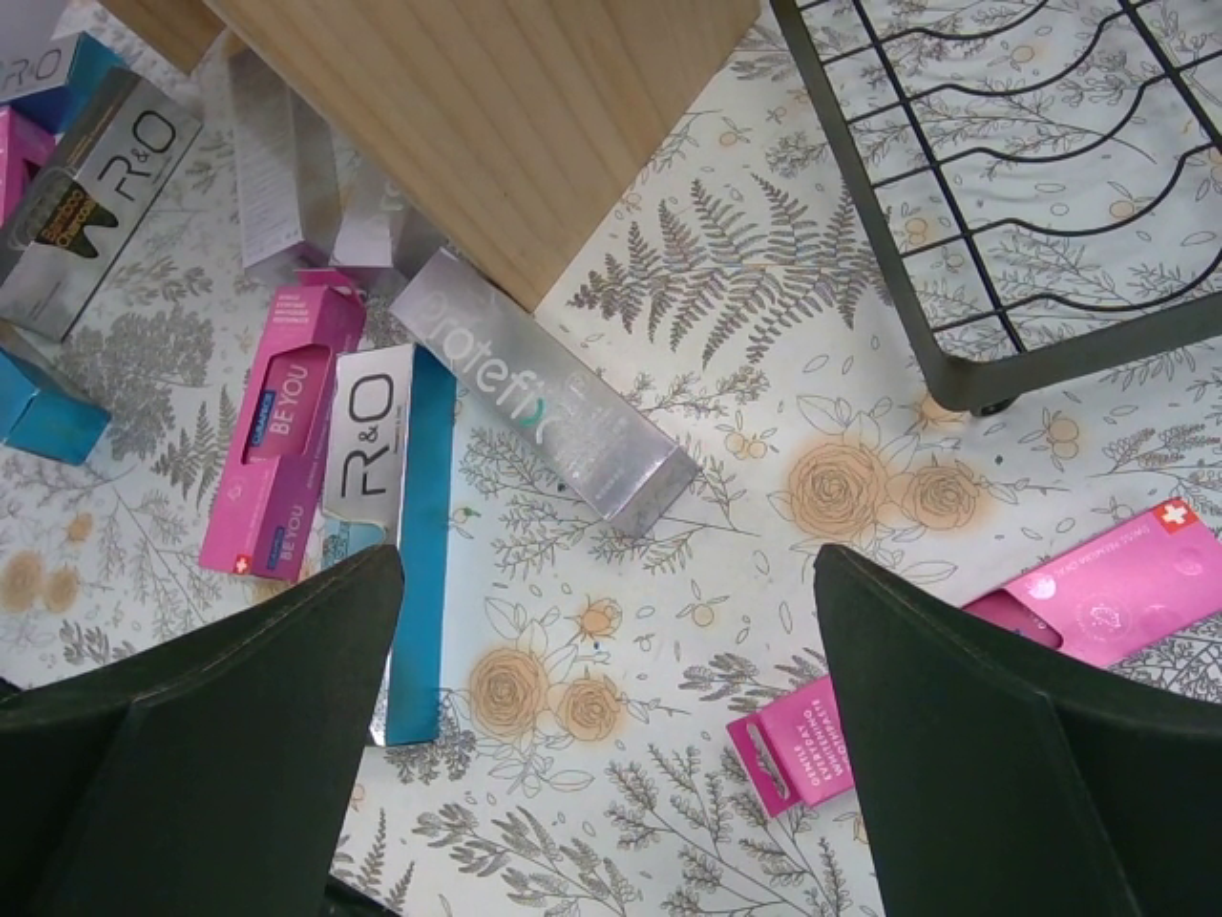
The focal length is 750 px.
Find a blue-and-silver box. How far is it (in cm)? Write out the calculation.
Position in the image: (392, 518)
Edge pixels: (324, 541), (444, 547)
Size in pixels = √((444 − 324)² + (547 − 541)²) = 120 px
Physical size ≈ 5.5 cm
Depth = focal length × physical size / size in pixels = 750 × 5.5 / 120 = 34.4 cm
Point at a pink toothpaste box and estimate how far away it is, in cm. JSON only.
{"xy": [1131, 589], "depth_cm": 24.0}
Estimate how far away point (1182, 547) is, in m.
0.238
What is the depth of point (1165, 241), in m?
0.294
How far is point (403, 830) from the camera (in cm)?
34.2
